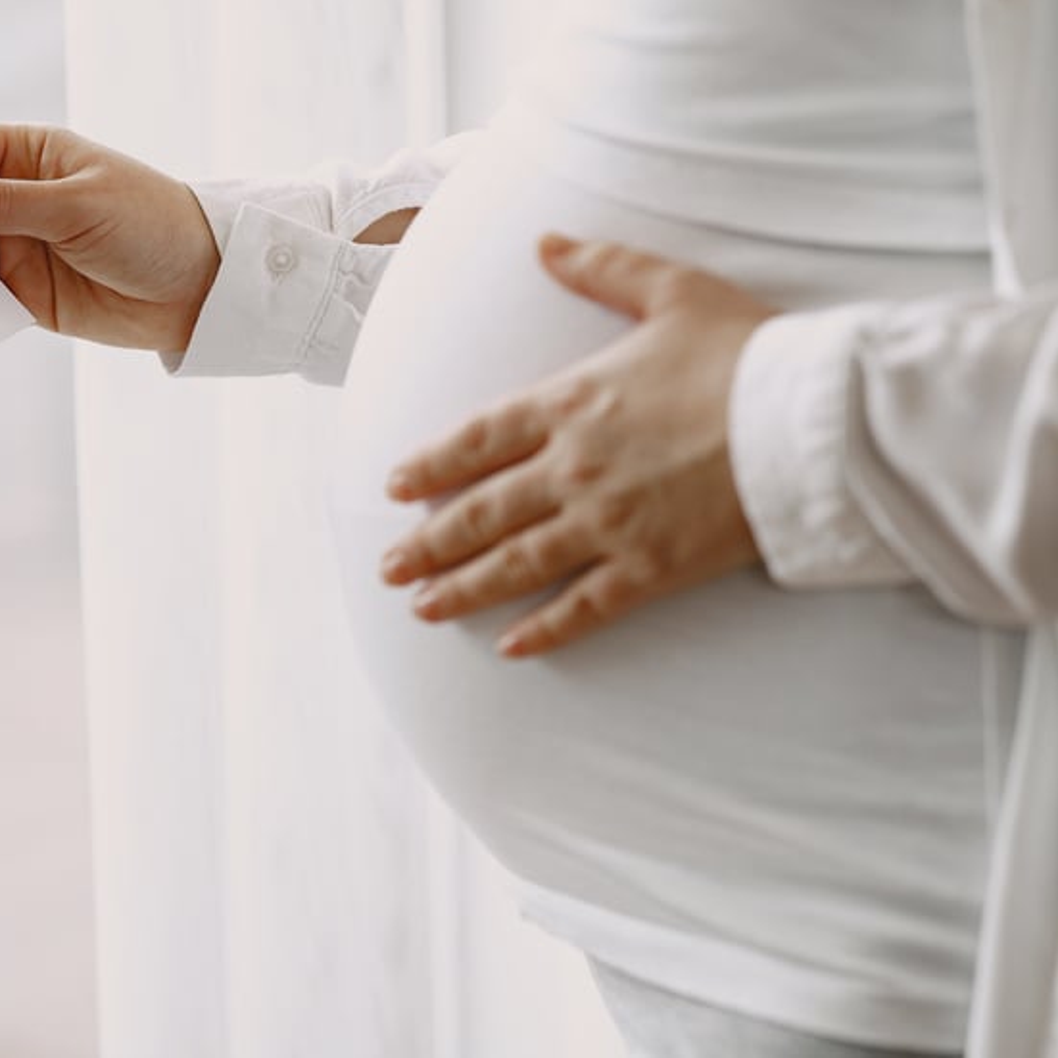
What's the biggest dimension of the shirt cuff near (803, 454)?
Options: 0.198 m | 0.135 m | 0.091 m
0.091 m
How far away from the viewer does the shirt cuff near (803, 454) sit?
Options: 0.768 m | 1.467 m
0.768 m
